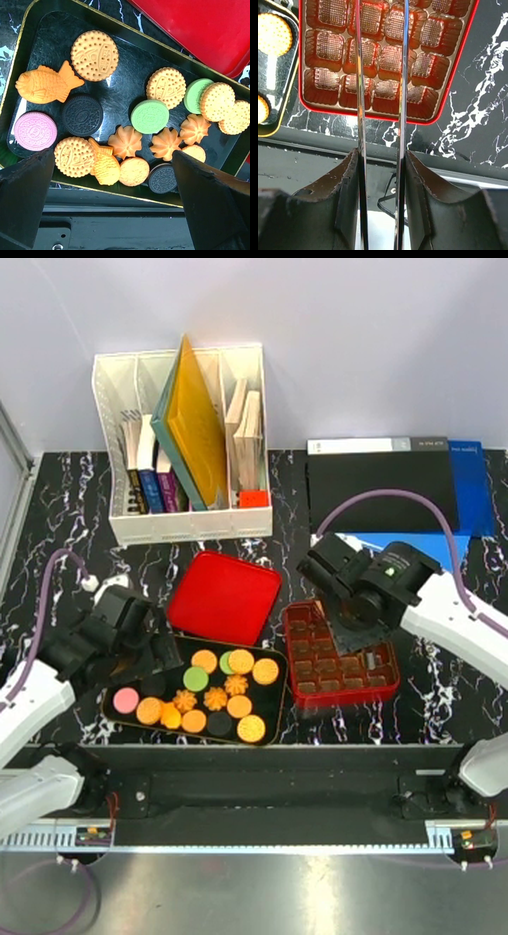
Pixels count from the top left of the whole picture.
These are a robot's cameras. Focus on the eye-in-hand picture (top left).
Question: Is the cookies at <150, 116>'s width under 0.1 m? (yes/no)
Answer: Yes.

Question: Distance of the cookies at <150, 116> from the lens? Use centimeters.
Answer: 23.0 cm.

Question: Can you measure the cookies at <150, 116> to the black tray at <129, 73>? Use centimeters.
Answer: 5.3 cm.

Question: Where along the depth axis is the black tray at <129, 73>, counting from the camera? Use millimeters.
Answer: 225 mm.

